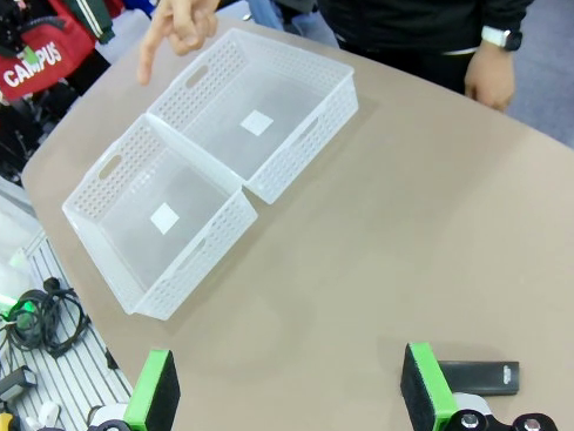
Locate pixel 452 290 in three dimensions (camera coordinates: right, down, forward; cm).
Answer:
(17.8, 7.9, 43.0)

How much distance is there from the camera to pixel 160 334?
547mm

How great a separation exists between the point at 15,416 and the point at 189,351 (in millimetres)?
590

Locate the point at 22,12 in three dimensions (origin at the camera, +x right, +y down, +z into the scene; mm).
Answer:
(-452, -356, 578)

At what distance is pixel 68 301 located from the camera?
0.841 meters

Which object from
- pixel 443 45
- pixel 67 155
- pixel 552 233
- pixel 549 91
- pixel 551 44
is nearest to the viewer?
pixel 552 233

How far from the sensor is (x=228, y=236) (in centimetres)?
54.8

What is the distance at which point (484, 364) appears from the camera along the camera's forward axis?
35.3cm

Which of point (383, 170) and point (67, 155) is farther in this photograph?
point (67, 155)

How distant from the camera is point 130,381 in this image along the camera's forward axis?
53.0cm

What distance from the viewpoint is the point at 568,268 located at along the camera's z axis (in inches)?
15.23

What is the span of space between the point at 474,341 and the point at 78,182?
0.763 metres

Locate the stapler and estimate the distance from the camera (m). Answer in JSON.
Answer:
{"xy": [481, 377], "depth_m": 0.347}

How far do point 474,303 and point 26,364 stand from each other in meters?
0.923

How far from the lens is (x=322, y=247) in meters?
0.517

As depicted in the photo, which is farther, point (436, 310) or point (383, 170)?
point (383, 170)

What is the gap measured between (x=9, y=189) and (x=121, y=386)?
6.312 feet

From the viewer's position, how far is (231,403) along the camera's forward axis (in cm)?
46.3
